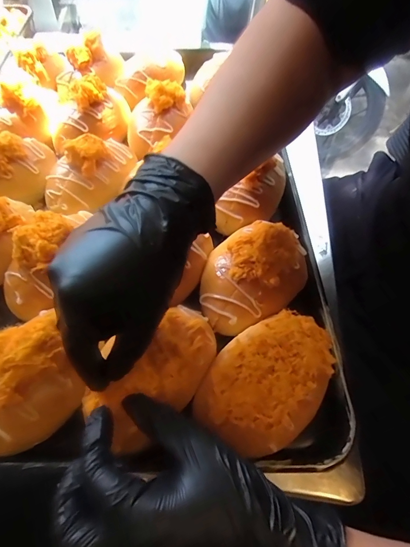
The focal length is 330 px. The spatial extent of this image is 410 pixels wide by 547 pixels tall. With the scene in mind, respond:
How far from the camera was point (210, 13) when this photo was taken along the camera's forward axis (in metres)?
1.97

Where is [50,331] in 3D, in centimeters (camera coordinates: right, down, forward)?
(-11.7, 4.4, 23.7)

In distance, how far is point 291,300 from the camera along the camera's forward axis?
1.054 ft

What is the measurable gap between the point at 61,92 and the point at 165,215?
409 millimetres

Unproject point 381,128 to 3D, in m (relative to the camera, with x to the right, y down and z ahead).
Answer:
(1.108, -0.920, 2.262)

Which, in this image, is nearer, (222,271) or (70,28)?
(222,271)

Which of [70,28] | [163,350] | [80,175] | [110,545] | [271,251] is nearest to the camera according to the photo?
[110,545]

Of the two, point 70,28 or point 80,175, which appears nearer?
point 80,175

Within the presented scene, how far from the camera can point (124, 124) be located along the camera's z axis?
1.413 ft

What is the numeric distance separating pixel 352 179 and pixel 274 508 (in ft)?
1.39

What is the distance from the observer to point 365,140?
1957 mm

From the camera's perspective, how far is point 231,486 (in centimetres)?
18.3

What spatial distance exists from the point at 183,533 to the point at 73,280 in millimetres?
146

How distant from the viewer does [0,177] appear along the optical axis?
345 mm

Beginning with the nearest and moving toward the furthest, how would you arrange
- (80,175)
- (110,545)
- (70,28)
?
(110,545)
(80,175)
(70,28)

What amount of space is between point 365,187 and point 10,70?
0.56 meters

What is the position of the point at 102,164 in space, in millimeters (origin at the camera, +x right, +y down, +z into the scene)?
(-117, -123, 367)

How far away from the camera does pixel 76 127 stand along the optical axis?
1.336ft

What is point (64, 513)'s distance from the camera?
178 mm

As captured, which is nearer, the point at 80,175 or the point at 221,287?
the point at 221,287

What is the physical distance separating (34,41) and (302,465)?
0.78 meters

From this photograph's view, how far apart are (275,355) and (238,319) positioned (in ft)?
0.17

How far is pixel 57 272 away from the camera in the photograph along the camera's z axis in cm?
19.1
